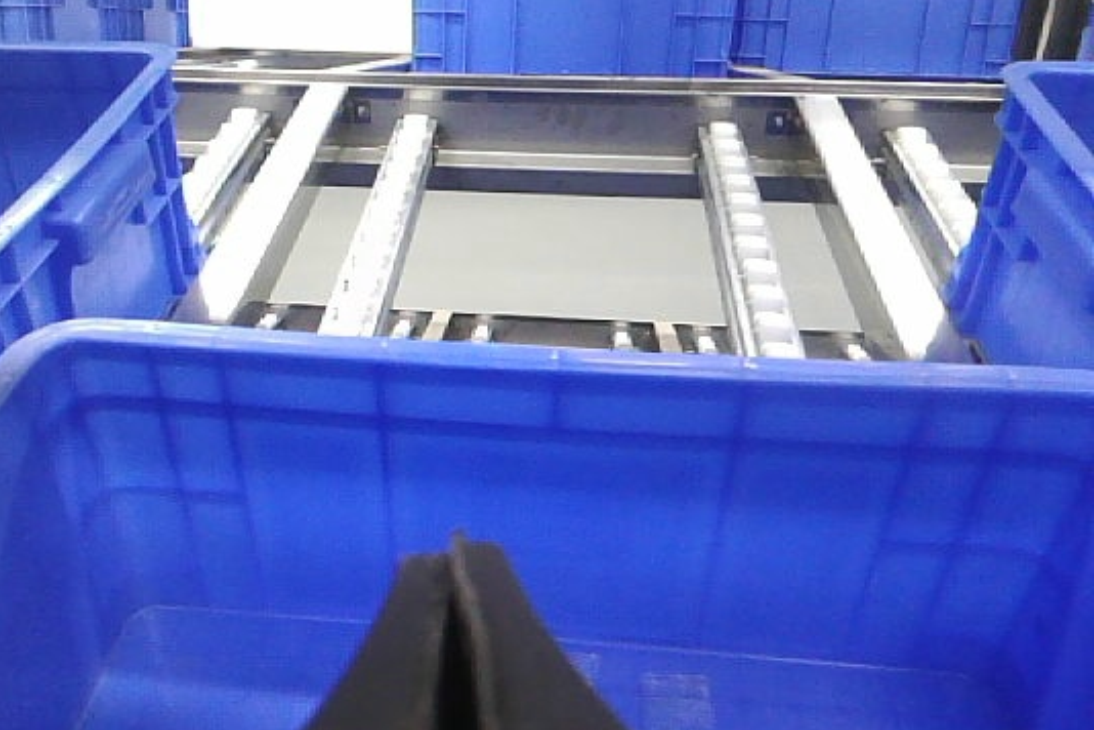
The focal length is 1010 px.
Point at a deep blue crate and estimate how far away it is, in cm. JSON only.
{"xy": [613, 13], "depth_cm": 136.4}
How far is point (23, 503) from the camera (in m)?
0.390
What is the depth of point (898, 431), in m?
0.382
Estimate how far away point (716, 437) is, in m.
0.392
